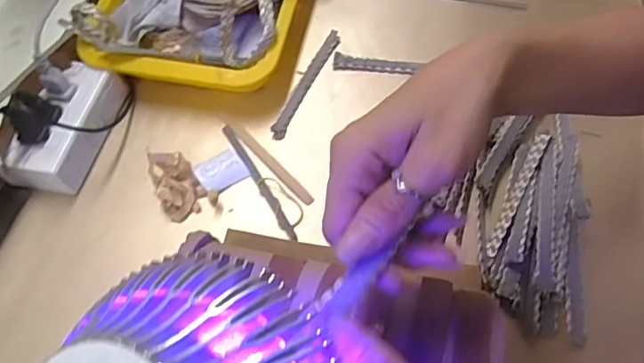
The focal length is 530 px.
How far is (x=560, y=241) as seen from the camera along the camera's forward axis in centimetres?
41.0

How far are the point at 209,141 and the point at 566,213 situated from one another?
0.315 metres

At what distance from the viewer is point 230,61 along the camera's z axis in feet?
1.696

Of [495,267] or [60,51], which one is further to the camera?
[60,51]

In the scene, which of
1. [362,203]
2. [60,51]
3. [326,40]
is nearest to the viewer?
[362,203]

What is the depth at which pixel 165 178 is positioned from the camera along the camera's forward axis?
1.495ft

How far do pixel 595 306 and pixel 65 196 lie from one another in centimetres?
45.0

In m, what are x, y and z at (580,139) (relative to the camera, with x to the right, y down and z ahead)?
(0.217, -0.035, 0.443)

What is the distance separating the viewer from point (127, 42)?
0.527 metres

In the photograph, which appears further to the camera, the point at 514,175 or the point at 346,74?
the point at 346,74

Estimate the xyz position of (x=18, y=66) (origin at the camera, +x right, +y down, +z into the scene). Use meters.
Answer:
(-0.292, -0.111, 0.507)

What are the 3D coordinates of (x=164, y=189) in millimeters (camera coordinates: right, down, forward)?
(-135, 6, 452)

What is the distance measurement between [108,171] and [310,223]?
194 millimetres

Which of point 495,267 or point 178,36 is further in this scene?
point 178,36

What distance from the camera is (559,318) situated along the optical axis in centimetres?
39.7

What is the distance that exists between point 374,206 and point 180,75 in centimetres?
30.8

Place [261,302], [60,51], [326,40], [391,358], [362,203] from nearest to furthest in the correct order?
[261,302] → [391,358] → [362,203] → [60,51] → [326,40]

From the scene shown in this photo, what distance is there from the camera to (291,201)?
1.496 ft

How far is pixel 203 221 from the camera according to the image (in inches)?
17.92

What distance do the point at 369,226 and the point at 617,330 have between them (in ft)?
0.896

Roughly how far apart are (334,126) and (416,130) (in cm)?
26.1

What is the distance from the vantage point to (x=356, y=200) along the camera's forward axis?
0.244 meters

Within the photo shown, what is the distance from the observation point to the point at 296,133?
490 millimetres
